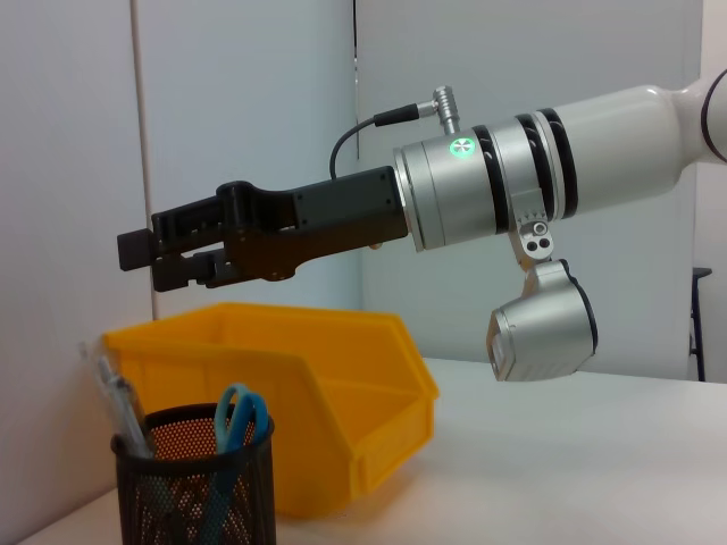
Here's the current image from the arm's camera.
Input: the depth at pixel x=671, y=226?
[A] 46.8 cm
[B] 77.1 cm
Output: [B]
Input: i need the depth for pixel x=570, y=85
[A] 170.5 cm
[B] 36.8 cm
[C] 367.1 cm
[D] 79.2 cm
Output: [D]
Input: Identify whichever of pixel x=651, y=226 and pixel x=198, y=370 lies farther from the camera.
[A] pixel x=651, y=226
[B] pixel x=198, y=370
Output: [A]
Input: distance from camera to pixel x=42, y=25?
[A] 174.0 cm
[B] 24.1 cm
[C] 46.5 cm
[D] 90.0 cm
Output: [C]
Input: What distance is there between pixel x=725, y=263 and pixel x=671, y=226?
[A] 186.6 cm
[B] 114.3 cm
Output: [A]
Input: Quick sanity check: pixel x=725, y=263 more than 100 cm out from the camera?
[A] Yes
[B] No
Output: [A]
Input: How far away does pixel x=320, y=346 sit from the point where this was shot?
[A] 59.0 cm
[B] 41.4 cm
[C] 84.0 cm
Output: [A]
